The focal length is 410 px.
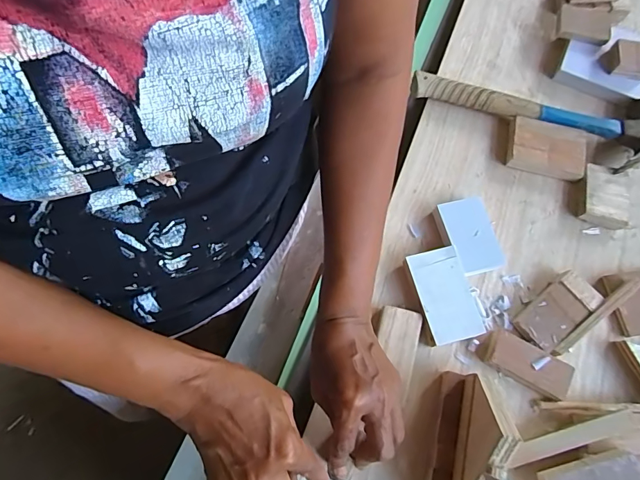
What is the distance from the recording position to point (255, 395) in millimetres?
271

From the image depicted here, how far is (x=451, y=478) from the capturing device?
356 mm

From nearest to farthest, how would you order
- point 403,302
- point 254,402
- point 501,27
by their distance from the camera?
1. point 254,402
2. point 403,302
3. point 501,27

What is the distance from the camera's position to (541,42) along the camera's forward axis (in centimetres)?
54.5

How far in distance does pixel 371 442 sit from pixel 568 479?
0.607ft

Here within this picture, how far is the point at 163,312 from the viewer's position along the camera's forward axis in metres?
0.311

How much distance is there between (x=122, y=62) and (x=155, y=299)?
0.191 metres

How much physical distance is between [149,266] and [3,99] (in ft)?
0.392

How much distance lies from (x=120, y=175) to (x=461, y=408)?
13.32 inches

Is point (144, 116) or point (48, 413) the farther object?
point (48, 413)

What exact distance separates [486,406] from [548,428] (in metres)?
0.110

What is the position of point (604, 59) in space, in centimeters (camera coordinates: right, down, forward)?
(35.0, -22.2, 51.4)

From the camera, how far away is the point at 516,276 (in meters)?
0.441

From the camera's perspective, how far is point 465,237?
1.422 ft

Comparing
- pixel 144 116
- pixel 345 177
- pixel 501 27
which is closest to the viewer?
pixel 144 116

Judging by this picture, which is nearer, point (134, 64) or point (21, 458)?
point (134, 64)

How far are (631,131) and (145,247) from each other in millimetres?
535

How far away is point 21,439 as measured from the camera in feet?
3.320

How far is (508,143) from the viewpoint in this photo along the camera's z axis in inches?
19.26

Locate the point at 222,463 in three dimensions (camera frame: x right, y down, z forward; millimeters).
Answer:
(-62, 141, 258)

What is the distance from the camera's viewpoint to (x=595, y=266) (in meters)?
0.450

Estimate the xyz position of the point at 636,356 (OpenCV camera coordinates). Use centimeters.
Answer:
(30.6, 11.3, 40.4)

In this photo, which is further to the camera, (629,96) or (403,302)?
(629,96)
